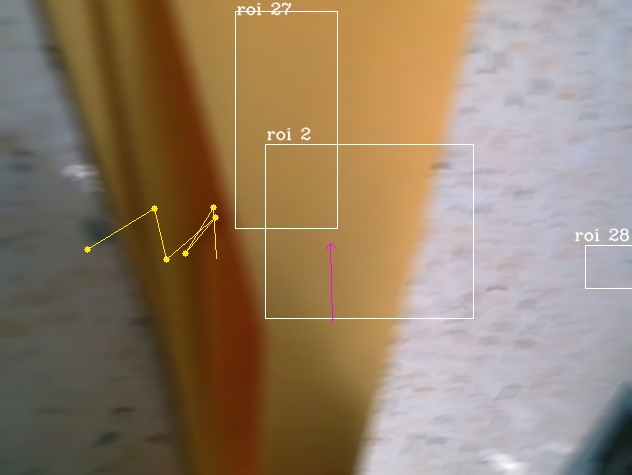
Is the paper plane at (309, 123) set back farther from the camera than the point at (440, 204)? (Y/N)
N
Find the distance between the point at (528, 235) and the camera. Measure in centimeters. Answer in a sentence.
It's about 13.1 centimetres away.
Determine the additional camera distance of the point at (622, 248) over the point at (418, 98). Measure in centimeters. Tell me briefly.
About 11.6 centimetres.
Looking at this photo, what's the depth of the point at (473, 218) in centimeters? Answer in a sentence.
I'd say 10.9 centimetres.
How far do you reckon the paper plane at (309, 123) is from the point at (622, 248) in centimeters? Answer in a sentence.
I'd say 15.8 centimetres.
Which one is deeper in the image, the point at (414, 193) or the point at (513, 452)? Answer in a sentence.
The point at (513, 452) is the more distant one.
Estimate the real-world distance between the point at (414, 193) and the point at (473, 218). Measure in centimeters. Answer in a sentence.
The distance is about 3.2 centimetres.
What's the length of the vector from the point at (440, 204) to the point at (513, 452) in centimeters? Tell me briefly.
About 11.9 centimetres.
